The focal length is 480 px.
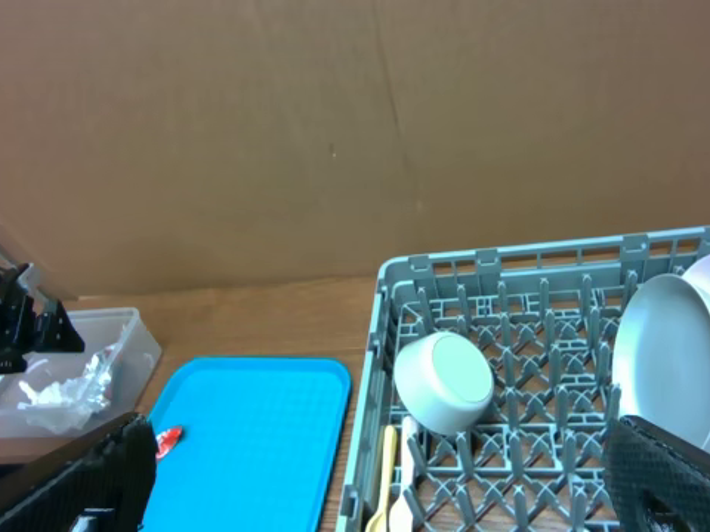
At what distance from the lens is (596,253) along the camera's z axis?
0.65 metres

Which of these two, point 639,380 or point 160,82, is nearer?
point 639,380

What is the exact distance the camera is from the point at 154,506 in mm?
625

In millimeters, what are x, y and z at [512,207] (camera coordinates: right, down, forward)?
(233, -86, 695)

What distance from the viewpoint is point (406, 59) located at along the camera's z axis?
57.6 cm

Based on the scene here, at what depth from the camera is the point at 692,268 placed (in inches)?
18.63

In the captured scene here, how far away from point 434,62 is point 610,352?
1.329 ft

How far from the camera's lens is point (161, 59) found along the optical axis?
63.5 cm

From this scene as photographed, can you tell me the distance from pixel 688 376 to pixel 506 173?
1.121ft

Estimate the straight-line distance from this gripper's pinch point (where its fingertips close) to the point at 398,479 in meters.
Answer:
0.48

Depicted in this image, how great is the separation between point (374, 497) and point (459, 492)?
3.67 inches

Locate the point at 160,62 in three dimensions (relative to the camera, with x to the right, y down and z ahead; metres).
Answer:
(-0.254, -0.267, 0.637)

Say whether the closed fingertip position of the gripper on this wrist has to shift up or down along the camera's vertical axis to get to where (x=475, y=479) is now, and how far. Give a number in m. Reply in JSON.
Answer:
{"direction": "down", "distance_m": 0.200}

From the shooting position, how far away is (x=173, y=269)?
93.2 centimetres

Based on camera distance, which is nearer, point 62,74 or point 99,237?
point 62,74

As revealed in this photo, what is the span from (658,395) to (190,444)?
1.928 feet

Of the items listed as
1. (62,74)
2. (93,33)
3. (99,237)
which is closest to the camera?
(93,33)

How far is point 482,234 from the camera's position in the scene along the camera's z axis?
738mm

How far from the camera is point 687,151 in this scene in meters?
0.59

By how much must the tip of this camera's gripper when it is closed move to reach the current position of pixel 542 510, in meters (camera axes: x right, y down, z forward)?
(0.189, 0.219, 0.390)

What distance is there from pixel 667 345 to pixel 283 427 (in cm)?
47.4

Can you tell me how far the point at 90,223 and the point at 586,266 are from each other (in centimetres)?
83.2

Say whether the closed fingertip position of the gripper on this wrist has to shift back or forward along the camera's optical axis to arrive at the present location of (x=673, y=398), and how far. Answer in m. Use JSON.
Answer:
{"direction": "forward", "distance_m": 0.344}

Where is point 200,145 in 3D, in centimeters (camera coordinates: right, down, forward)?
(-22.7, -17.8, 71.7)

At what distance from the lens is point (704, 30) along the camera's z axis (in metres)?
0.49

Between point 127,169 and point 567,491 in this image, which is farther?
point 127,169

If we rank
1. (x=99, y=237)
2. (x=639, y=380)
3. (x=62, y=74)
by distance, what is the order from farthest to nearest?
(x=99, y=237), (x=62, y=74), (x=639, y=380)
